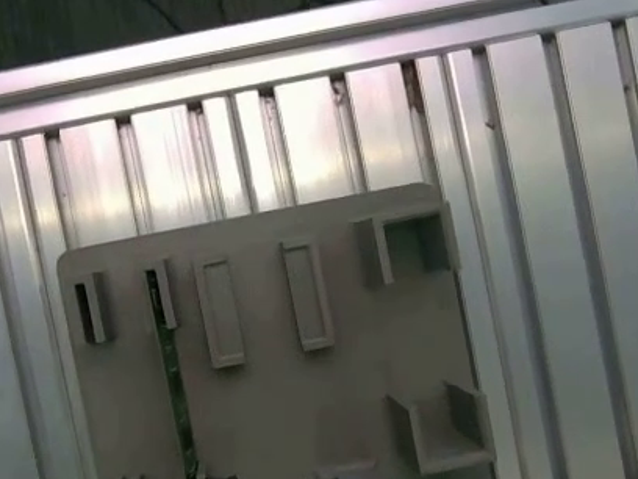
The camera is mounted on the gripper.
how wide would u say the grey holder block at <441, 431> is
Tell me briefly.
The grey holder block at <441, 431>: about 1.7 in.
